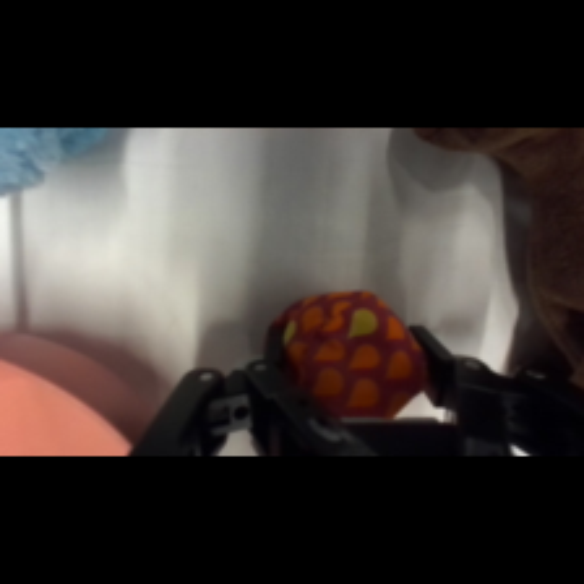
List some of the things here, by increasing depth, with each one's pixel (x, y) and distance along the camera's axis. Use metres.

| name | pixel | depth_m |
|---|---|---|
| blue fluffy toy | [27, 155] | 0.087 |
| brown plush toy | [551, 160] | 0.123 |
| pink plate | [37, 418] | 0.152 |

